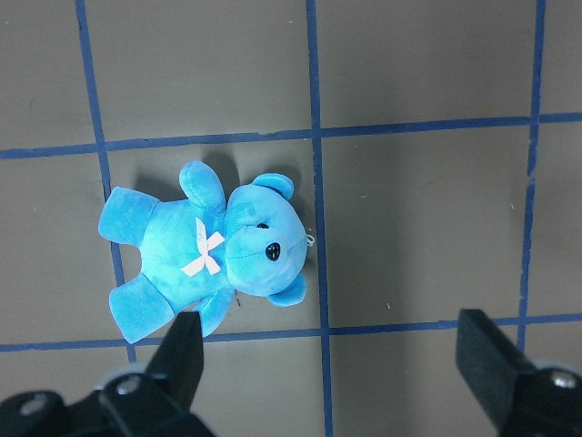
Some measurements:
The distance between the lens and the spot at (211, 381) is 49.9 cm.
With the spot at (182, 324) set to zero depth, the spot at (101, 262) sits at 34.6 cm.
The camera sees the spot at (537, 143) at a depth of 46.2 cm.
Relative to the camera, the spot at (223, 179) sits at a depth of 46.4 cm.
